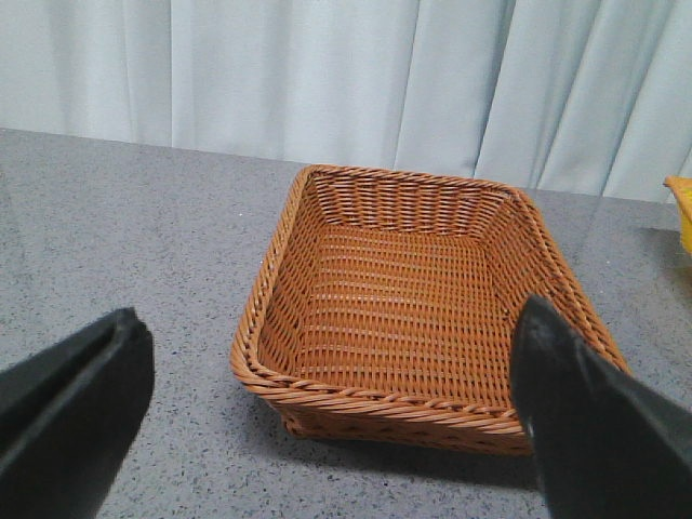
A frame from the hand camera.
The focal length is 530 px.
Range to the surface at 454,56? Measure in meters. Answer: Approx. 0.669 m.
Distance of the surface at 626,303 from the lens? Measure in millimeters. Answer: Approx. 516 mm.
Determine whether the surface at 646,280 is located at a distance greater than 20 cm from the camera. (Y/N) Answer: Y.
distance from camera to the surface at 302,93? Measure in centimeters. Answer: Approx. 71.0 cm.
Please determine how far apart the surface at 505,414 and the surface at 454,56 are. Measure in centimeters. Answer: Approx. 50.2 cm.
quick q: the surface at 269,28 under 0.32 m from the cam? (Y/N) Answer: N.
